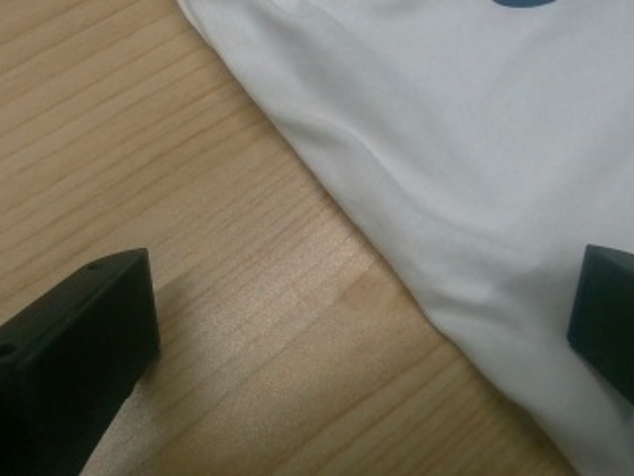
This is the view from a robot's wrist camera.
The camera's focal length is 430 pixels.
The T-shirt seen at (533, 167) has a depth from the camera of 11.3 cm.
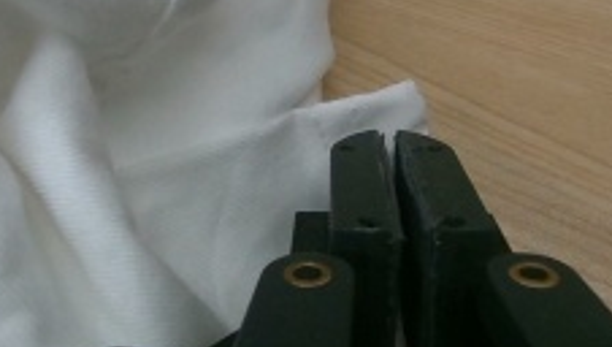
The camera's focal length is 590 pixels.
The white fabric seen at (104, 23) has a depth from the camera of 10.6 cm.
